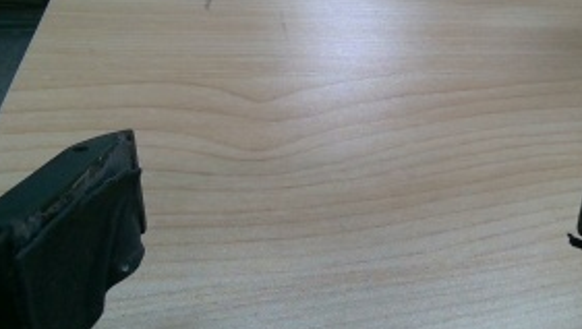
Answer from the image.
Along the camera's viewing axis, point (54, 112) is 15.2 cm out.
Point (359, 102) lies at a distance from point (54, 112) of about 10.5 cm.
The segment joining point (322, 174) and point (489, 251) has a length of 5.5 cm.
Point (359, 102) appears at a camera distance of 16.6 cm.
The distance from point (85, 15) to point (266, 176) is 11.2 cm.
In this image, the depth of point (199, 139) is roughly 14.9 cm.
